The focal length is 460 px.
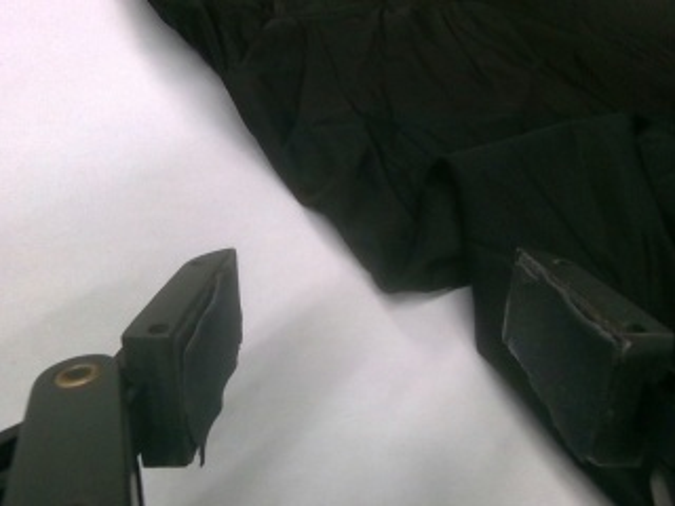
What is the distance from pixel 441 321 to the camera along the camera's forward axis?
0.490ft

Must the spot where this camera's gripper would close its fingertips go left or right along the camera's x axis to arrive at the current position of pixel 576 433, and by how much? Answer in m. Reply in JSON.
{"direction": "right", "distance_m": 0.030}

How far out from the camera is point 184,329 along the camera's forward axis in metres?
0.071

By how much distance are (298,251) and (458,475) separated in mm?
81

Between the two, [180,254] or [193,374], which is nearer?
[193,374]

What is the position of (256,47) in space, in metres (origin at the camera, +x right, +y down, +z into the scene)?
(-0.032, -0.080, 0.177)

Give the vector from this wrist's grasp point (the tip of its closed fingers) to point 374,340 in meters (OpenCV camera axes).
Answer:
(0.004, 0.019, 0.027)

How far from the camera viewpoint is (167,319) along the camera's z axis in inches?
2.79

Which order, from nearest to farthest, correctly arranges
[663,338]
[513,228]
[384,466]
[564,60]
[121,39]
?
1. [663,338]
2. [384,466]
3. [513,228]
4. [121,39]
5. [564,60]

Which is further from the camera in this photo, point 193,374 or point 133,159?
point 133,159

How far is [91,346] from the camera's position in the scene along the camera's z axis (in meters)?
0.123

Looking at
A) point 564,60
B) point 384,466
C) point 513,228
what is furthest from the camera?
point 564,60

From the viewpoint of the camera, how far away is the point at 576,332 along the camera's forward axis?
7.4 cm

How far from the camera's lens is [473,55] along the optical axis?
210mm

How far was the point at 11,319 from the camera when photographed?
4.82 inches

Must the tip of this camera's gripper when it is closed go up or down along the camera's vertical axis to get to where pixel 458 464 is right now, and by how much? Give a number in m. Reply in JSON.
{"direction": "down", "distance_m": 0.051}

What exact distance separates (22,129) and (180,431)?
14.1 centimetres

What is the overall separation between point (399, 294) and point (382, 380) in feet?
0.099

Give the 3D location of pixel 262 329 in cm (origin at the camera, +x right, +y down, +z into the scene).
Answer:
(-2.2, 2.3, 13.6)

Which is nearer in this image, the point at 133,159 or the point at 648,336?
the point at 648,336

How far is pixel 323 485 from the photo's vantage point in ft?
0.383

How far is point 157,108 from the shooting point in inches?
6.82

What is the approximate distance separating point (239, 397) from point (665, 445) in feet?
0.313

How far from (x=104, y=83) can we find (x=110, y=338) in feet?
0.347

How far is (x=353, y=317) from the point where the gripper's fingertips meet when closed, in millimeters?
33

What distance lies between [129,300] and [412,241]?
9.2 centimetres

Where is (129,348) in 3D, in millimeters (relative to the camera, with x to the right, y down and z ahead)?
(-30, 14, 66)
